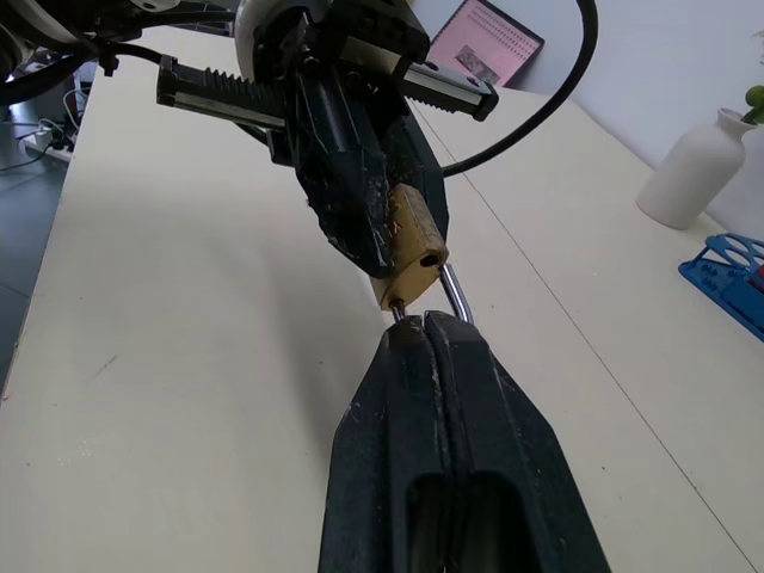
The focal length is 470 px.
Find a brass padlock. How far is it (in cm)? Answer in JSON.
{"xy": [420, 253], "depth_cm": 11.1}
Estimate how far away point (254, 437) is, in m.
0.242
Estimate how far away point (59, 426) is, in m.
0.216
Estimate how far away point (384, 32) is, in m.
0.142
